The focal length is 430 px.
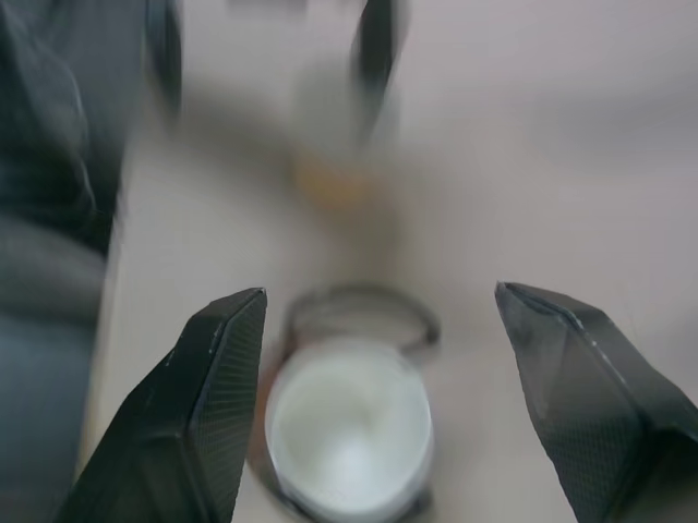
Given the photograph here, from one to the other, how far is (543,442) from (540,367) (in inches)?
0.54

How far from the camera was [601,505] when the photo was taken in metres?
0.07

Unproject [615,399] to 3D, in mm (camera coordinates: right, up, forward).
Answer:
(39, -20, 61)

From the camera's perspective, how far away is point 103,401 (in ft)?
0.85

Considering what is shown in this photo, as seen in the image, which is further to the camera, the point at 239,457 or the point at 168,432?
the point at 239,457

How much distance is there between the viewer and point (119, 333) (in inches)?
11.01

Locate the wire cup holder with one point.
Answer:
[360,317]

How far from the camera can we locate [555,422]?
76 mm

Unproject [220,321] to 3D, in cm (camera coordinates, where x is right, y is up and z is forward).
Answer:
(-2.2, -1.0, 7.6)

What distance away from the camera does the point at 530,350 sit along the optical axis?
8.5 centimetres

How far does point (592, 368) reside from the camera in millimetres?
66

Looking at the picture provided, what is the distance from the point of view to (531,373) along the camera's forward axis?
84mm

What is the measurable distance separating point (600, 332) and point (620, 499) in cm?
2.4

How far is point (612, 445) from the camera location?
62mm

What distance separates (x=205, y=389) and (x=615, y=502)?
0.06 meters
